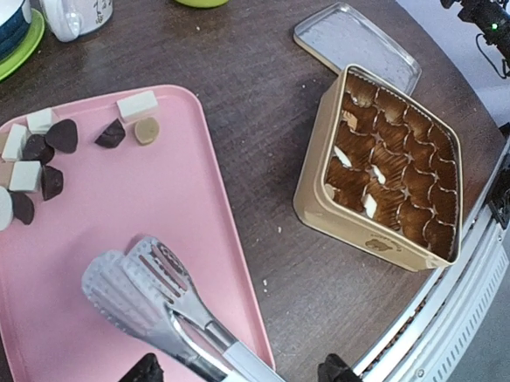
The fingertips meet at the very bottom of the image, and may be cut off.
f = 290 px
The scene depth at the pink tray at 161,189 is 0.251 m.
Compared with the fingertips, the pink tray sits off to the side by 0.070 m to the left.
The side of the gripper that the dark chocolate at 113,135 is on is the left.
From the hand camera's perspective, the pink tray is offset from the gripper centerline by 0.006 m up.
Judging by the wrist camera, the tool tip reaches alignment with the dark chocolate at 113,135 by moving up.
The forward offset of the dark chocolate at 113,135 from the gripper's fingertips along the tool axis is 0.175 m.
